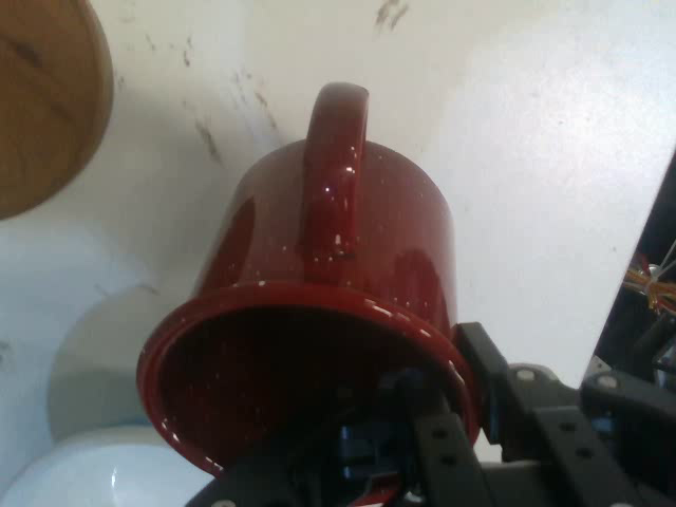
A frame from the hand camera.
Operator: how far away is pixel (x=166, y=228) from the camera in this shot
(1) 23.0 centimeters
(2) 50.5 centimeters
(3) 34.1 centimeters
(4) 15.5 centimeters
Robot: 3
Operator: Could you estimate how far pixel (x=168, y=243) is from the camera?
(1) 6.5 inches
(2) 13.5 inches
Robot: 2
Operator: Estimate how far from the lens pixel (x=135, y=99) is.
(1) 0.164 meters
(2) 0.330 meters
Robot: 2
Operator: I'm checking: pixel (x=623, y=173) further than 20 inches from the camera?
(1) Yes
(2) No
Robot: 2
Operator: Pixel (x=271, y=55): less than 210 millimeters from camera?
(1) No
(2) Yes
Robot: 1
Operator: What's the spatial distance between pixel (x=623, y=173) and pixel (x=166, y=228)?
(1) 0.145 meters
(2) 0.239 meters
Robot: 2
